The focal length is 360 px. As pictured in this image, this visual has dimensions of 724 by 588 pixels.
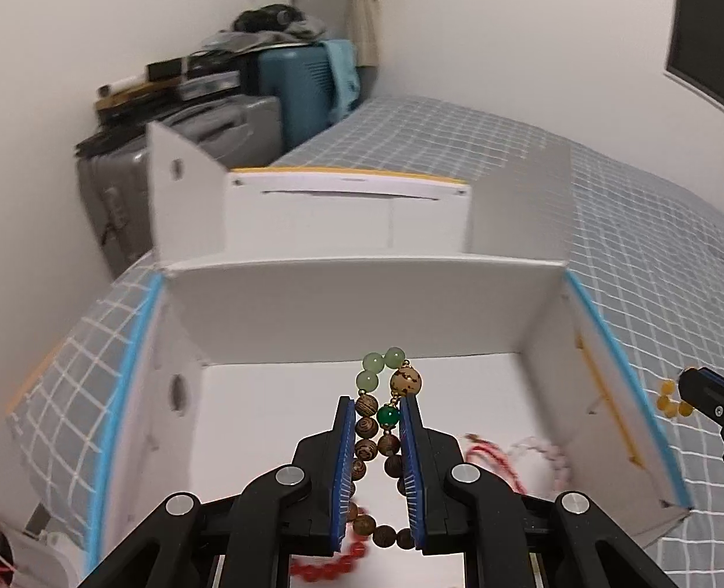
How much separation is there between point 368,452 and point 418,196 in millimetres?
421

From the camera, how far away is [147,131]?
545mm

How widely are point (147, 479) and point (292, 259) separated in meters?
0.177

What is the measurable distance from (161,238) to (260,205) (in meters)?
0.228

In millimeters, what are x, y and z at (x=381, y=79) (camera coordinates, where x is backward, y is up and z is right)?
(-1112, 767, 61)

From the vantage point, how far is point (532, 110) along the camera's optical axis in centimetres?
97.1

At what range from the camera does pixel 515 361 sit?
0.341m

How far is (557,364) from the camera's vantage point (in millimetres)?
284

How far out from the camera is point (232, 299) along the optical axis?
26.0 cm

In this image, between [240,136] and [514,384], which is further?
[240,136]

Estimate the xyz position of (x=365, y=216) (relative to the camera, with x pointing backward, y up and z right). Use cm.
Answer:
(-47.1, 10.4, 0.4)

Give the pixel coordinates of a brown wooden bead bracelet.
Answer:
(368,441)

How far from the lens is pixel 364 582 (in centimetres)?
18.8

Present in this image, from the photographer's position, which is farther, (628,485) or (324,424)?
(324,424)

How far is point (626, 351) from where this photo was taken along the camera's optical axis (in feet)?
1.182

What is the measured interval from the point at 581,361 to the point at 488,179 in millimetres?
280

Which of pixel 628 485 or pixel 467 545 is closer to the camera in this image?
pixel 467 545

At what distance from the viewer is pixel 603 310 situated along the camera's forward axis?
42.4 centimetres

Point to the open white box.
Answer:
[367, 313]
